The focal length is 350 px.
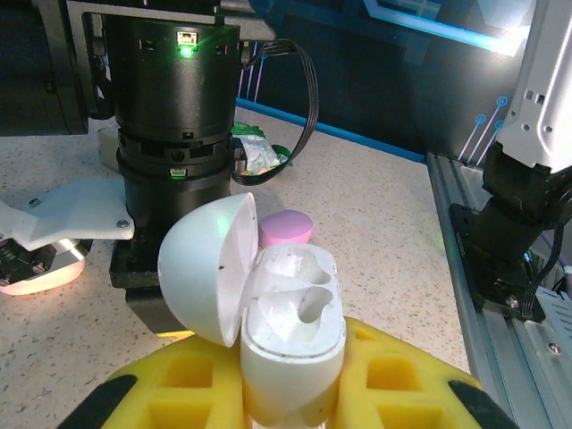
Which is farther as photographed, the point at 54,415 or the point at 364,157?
the point at 364,157

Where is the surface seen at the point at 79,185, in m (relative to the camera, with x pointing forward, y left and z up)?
(0.203, 0.121, 0.017)

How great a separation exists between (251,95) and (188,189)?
0.604 meters

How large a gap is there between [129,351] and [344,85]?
23.43 inches

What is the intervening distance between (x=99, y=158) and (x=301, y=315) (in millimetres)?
408

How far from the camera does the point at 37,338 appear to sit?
224 millimetres

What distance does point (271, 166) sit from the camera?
45.0 cm

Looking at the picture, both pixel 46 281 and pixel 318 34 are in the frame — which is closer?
pixel 46 281

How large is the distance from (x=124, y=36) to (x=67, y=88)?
0.029m

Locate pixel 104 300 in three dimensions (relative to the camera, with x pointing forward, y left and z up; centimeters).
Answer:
(25.8, 13.6, -6.5)

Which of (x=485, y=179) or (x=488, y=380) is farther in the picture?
(x=485, y=179)

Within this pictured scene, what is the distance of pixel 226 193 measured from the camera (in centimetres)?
19.0

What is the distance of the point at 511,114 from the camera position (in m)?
0.322

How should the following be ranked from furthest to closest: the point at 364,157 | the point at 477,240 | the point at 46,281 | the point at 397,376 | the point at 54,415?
the point at 364,157, the point at 477,240, the point at 46,281, the point at 54,415, the point at 397,376

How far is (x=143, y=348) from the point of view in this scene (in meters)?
0.235

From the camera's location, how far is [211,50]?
0.138 metres

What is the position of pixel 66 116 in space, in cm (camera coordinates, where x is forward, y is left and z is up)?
(13.1, 8.3, 3.7)

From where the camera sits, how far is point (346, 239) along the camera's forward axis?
0.388m

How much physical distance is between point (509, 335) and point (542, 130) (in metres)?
0.187

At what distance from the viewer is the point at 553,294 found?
15.34 inches

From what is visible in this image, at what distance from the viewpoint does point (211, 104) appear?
0.497 ft

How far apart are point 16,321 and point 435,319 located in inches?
12.97

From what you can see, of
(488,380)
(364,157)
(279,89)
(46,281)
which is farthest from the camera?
(279,89)
